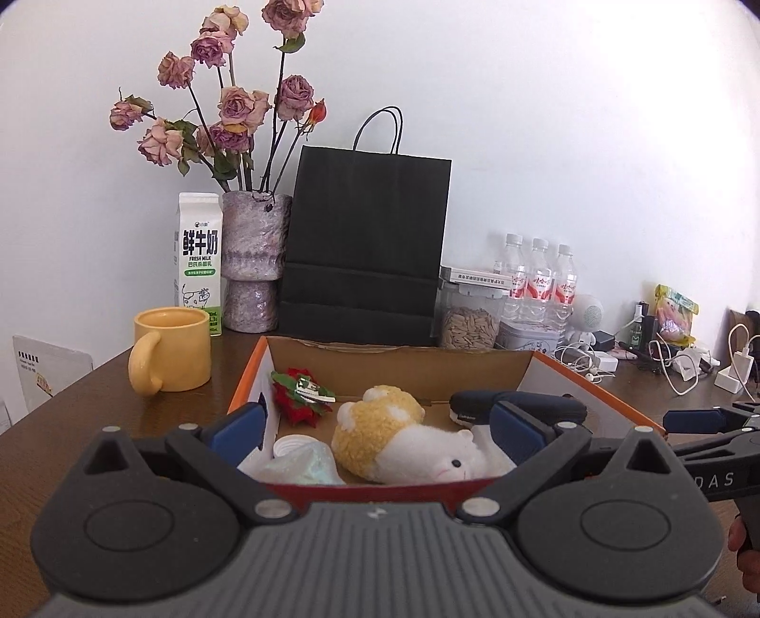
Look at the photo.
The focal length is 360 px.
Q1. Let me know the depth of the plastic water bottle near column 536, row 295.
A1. Approximately 65.1 centimetres

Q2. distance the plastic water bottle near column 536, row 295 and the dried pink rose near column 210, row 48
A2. Approximately 70.7 centimetres

